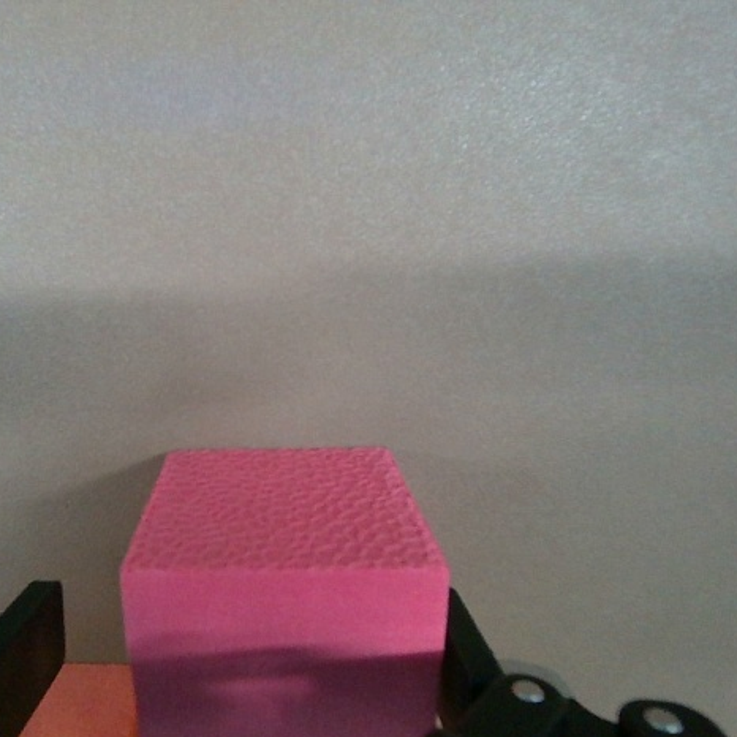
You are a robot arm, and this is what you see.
Q: Horizontally in the image, is the orange block @ (83, 720) on the left or the right of the pink block @ (283, 576)?
A: left
Q: As seen in the frame, should the orange block @ (83, 720) be carried up or down to reach the pink block @ (283, 576)?
A: up
